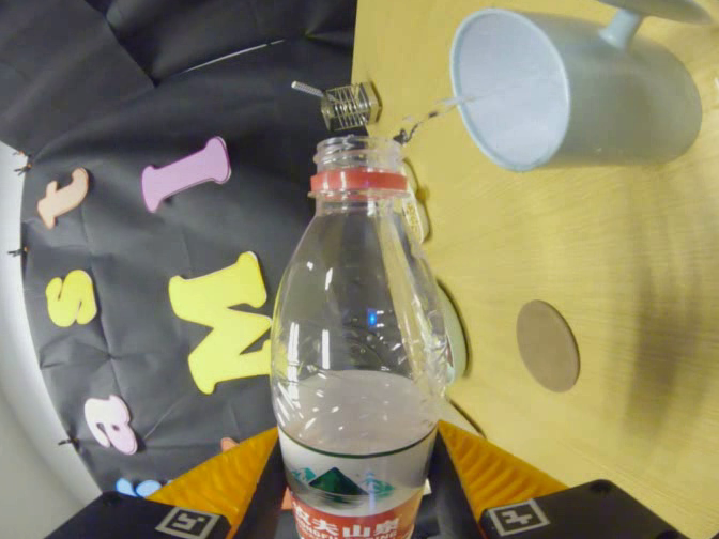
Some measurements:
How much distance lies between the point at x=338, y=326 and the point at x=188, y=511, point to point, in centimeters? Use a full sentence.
The real-world distance between the point at x=338, y=326 and the point at x=188, y=511 is approximately 7.2 cm.
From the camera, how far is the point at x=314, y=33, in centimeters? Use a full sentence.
The distance from the camera to the point at x=314, y=33 comes out to 82.0 cm.
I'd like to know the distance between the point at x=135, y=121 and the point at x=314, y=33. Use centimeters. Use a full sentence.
Taking depth into account, the point at x=135, y=121 and the point at x=314, y=33 are 66.2 cm apart.
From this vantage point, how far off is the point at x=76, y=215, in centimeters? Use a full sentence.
Along the camera's viewing axis, the point at x=76, y=215 is 88.1 cm out.
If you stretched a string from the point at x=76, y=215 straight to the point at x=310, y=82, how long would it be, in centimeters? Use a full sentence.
Going straight from the point at x=76, y=215 to the point at x=310, y=82 covers 90.4 cm.
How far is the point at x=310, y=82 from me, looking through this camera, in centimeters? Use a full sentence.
Seen from the camera, the point at x=310, y=82 lies at a depth of 90.1 cm.
